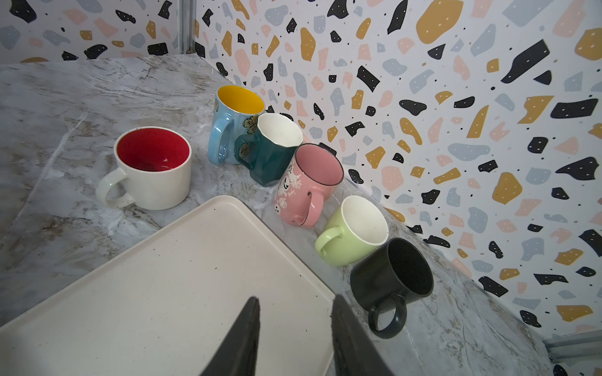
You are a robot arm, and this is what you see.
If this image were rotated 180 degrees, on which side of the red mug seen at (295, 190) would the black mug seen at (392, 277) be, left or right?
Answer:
left
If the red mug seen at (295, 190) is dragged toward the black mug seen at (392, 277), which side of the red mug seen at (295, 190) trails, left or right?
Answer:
left
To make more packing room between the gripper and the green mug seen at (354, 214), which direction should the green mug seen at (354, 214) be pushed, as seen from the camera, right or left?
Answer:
right
